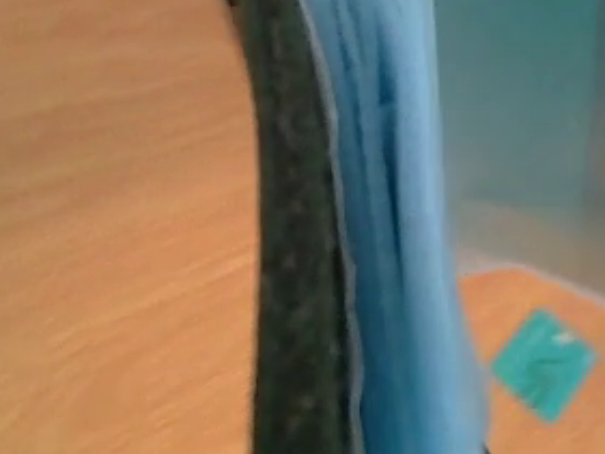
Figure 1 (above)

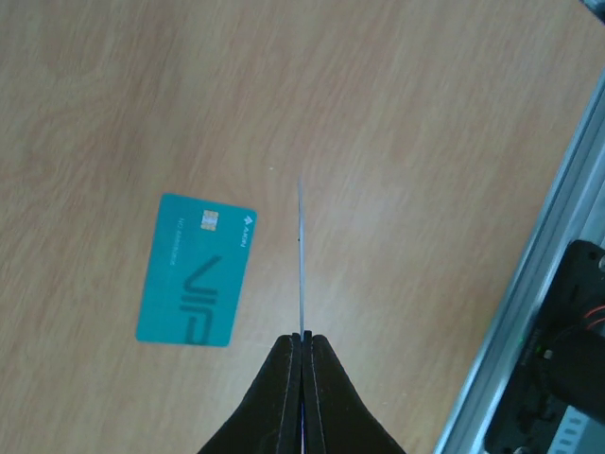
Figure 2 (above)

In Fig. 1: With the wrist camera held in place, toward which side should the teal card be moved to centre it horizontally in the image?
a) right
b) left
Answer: b) left
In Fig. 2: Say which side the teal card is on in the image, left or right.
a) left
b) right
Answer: a) left
